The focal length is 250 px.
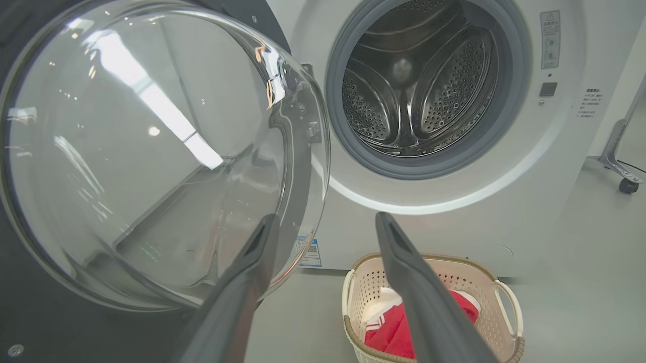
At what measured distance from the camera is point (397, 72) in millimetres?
695

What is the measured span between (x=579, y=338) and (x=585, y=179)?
0.777m

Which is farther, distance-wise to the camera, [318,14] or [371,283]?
[371,283]

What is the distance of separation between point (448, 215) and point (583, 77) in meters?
0.303

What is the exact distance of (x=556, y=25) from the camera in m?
0.320

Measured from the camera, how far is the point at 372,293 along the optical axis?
0.584 m

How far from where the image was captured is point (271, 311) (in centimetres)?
54.3

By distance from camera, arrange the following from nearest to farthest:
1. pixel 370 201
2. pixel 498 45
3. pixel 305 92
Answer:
pixel 305 92 < pixel 498 45 < pixel 370 201

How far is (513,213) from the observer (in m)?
0.485

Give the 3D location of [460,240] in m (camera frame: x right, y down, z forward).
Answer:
(0.308, 0.105, 0.549)

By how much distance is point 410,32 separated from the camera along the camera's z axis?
63.3cm

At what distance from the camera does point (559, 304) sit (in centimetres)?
60.9

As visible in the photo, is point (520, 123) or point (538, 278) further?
point (538, 278)

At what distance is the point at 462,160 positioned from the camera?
0.454 m

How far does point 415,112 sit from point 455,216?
0.376 metres

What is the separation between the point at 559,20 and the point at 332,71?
1.064ft

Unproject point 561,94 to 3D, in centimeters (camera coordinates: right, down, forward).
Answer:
(36.9, -15.4, 36.3)
